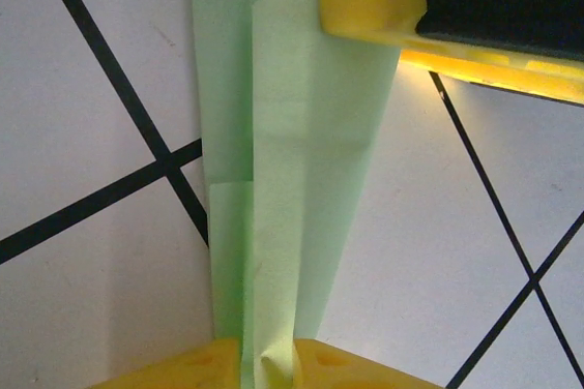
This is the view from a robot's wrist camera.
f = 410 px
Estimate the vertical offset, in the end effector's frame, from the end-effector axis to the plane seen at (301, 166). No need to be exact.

4 centimeters up

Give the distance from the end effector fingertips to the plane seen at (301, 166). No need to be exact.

~5 centimeters

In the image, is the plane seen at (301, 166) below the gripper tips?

no

